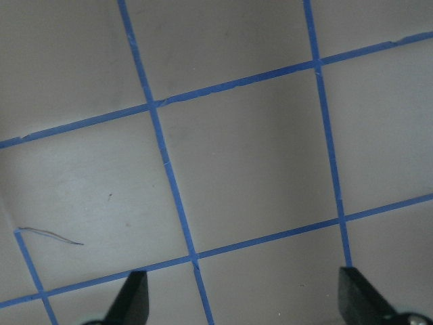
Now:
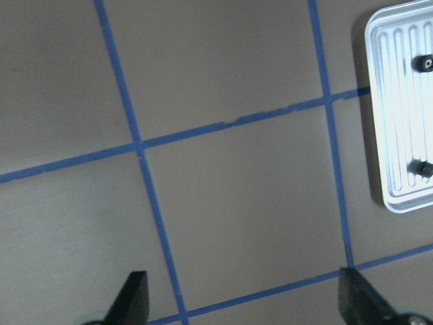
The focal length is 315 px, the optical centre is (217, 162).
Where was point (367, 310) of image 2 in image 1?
on the gripper
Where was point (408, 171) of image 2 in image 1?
out of view
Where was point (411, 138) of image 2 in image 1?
out of view
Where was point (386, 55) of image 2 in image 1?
out of view
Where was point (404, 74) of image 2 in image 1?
out of view
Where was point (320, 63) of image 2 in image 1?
out of view
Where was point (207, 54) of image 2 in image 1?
out of view
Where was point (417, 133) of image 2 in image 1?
out of view
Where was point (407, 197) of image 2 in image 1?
out of view
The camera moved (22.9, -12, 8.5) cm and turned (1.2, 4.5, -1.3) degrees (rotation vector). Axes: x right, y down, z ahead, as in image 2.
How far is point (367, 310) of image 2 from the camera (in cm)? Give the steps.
In image 1: it moves with the camera, so can't triangulate
Estimated depth ≈ 11.7 cm
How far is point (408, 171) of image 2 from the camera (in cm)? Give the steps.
In image 1: out of view, so can't triangulate
Estimated depth ≈ 41.7 cm
